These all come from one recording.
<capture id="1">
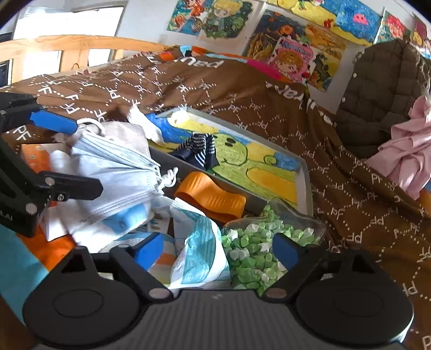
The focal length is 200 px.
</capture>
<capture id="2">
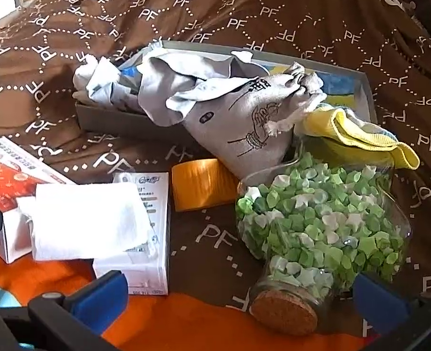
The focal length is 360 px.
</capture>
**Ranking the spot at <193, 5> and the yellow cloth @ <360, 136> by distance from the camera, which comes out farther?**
The spot at <193, 5>.

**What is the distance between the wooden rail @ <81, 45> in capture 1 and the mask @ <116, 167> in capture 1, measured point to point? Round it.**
~25 inches.

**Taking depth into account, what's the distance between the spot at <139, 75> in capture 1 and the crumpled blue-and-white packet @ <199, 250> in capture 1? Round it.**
~22 inches.

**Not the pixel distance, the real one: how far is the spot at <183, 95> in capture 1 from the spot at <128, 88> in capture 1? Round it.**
~7 inches.

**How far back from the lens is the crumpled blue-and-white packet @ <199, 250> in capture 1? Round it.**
~6 inches.

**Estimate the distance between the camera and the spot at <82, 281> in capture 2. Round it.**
~10 inches.

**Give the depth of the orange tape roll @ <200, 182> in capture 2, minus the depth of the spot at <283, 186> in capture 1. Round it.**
-4 inches.

